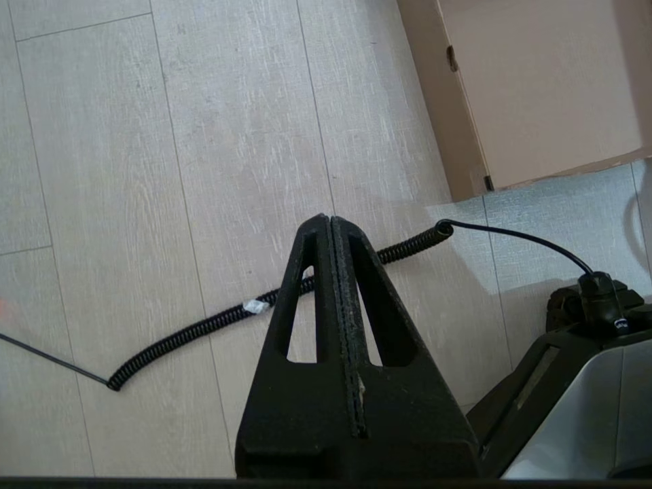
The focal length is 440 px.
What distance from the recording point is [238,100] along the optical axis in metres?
0.624

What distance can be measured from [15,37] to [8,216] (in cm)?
26.1

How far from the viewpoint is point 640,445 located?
0.374 m

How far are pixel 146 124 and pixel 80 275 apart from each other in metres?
0.238

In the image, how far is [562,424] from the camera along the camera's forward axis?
0.373 meters

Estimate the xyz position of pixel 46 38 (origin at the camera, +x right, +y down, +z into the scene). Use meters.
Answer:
(-0.405, -0.299, 0.607)

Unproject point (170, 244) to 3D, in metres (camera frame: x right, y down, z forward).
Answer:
(-0.224, -0.001, 0.618)

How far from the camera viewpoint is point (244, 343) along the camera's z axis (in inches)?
24.42

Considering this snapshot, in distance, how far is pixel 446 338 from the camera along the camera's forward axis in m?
0.631

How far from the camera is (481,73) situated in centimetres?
62.6

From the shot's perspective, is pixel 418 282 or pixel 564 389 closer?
pixel 564 389

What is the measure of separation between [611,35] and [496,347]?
45.4 centimetres

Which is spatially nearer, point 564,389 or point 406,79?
point 564,389

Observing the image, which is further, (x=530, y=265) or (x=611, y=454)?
(x=530, y=265)

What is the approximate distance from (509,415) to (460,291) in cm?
23.5

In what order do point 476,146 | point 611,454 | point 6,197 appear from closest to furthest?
point 611,454 → point 476,146 → point 6,197

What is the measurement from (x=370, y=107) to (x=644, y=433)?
0.474m

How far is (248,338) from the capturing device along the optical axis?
621mm

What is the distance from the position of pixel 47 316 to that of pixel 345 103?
52.8 cm

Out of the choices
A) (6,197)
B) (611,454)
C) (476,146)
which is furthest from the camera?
(6,197)

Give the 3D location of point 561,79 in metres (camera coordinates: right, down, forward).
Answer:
(0.320, -0.226, 0.630)

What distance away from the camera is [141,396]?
2.017 ft

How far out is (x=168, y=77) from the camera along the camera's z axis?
2.028 ft
